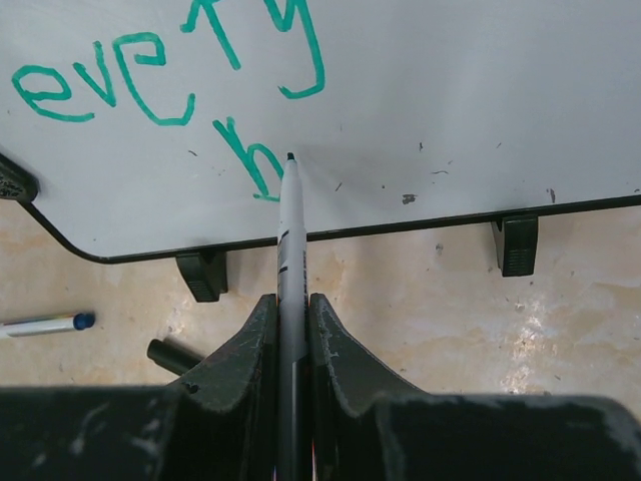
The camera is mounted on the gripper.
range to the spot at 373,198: 19.4 centimeters.
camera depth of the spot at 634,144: 16.5 centimeters.
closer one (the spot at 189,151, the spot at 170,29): The spot at 170,29.
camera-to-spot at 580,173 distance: 17.7 centimeters.
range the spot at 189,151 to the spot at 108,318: 14.0 centimeters.
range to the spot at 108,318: 26.1 centimeters.
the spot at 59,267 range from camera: 27.1 centimeters.
